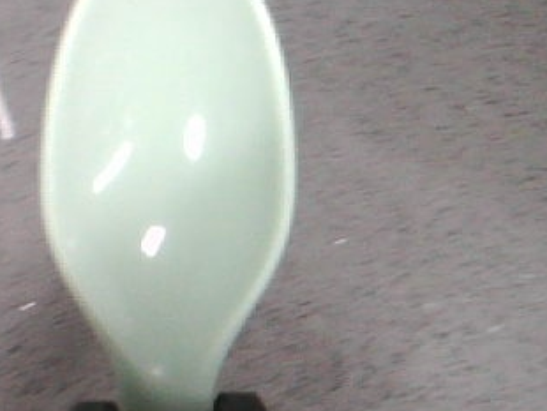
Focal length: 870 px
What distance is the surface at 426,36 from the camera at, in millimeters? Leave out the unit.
473
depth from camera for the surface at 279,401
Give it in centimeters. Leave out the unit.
36.9
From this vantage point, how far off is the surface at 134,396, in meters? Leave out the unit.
0.113
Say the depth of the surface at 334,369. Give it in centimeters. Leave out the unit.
37.9
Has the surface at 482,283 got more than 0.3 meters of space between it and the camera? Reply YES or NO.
YES
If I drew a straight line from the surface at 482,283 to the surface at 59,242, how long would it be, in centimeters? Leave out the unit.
32.1
